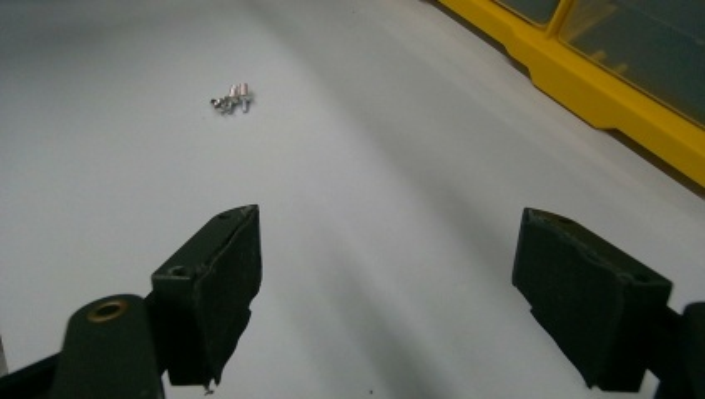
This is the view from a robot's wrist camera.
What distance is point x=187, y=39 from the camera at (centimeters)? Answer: Point x=187, y=39 appears at a camera distance of 28.5 centimetres.
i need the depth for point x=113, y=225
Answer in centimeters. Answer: Point x=113, y=225 has a depth from the camera of 20.0 centimetres.
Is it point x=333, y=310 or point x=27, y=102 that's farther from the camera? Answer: Between point x=333, y=310 and point x=27, y=102, the object deeper in the scene is point x=27, y=102.
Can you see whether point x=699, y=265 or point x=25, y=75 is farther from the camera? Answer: Between point x=699, y=265 and point x=25, y=75, the one lying at greater depth is point x=25, y=75.
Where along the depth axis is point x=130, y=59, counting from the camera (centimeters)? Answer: As far as I can tell, point x=130, y=59 is 27.7 centimetres from the camera.
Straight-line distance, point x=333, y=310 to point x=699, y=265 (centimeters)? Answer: The distance separating point x=333, y=310 and point x=699, y=265 is roughly 17.7 centimetres.
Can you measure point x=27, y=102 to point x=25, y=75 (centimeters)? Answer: As the crow flies, point x=27, y=102 to point x=25, y=75 is 3.2 centimetres.
